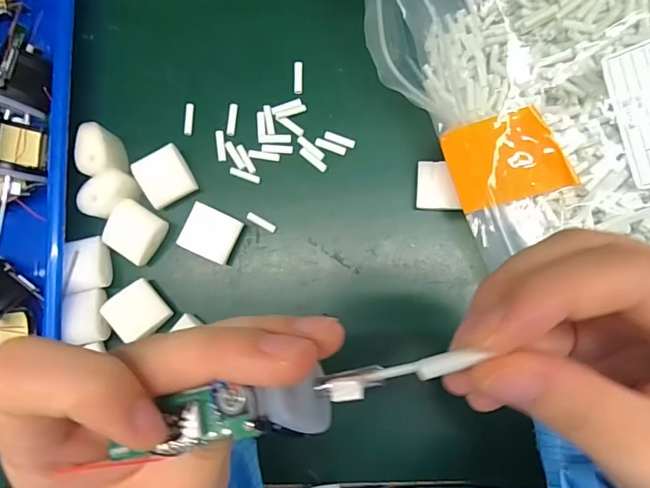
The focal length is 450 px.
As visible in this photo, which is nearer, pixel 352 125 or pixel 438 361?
pixel 438 361

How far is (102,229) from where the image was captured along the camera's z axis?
1.027 ft

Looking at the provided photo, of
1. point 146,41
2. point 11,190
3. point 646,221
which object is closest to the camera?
point 646,221

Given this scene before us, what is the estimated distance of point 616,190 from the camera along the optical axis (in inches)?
10.45

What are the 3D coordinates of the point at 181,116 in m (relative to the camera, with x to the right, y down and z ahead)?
(-0.107, -0.095, 0.334)

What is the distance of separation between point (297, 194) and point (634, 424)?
0.25 meters

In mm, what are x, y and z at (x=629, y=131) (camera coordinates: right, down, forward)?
(175, -64, 257)

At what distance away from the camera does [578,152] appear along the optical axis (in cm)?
28.4

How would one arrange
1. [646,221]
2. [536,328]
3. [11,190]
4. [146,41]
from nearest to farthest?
[536,328], [646,221], [11,190], [146,41]

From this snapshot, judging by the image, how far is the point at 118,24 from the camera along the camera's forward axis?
0.36m

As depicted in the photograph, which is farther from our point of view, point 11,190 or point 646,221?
point 11,190

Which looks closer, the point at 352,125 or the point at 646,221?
the point at 646,221

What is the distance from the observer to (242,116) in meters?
0.33

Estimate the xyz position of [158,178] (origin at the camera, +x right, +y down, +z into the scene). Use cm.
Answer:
(-11.6, -4.6, 31.4)

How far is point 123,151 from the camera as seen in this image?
32.4 cm

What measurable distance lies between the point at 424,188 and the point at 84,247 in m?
0.24

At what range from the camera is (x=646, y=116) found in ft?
0.83

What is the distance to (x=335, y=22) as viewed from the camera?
1.098 ft

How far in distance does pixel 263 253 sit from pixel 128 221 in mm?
96

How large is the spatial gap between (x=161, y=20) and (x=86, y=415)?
34.7cm

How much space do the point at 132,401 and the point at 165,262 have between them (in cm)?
23.7

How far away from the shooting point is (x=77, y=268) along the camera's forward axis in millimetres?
309

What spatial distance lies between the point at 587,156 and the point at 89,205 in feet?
1.06
